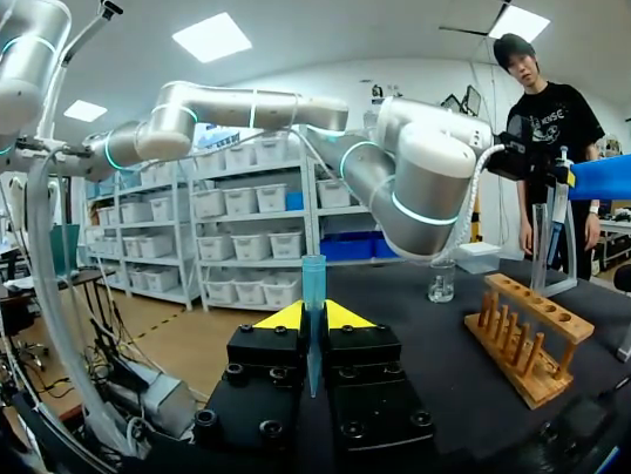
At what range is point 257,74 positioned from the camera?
7.994 ft

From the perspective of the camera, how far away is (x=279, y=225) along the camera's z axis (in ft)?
8.36

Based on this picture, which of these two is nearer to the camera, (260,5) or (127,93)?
(260,5)

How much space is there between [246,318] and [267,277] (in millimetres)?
444

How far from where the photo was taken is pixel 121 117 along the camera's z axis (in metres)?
2.71

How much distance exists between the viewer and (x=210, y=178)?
7.628 ft

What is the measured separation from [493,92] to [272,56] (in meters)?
2.62

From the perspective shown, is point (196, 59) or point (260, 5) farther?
point (196, 59)

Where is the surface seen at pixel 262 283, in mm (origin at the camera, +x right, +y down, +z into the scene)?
(-470, 414, 2137)

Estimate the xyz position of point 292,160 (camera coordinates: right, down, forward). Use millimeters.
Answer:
(-210, -700, 2182)

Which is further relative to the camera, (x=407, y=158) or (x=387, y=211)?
(x=387, y=211)

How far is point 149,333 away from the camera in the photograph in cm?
170.4

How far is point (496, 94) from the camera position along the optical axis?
6.508 feet

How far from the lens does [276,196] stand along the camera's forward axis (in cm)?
208.7

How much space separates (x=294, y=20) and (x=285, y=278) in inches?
94.08

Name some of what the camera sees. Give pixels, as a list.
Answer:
- slim translucent blue tube (312, 279)

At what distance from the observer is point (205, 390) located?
1139 mm

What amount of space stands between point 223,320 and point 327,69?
2830 mm
